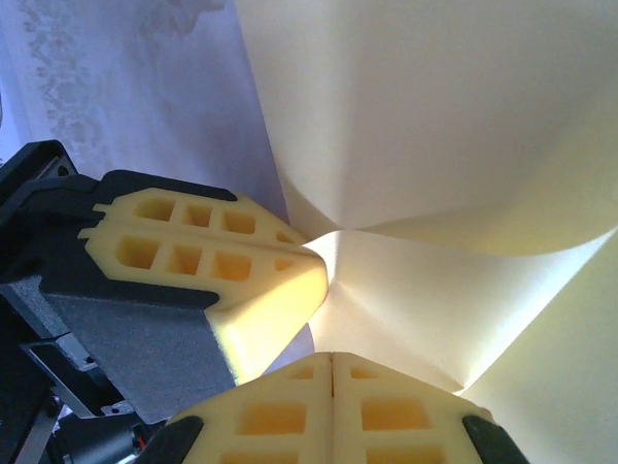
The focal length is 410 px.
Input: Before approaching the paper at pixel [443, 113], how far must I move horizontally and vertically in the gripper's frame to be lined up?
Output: right by 2.3 centimeters, up by 5.6 centimeters
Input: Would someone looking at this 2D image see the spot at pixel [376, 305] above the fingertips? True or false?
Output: true
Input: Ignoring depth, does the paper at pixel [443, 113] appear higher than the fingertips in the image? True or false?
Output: true
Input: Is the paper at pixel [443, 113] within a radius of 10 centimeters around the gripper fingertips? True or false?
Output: true
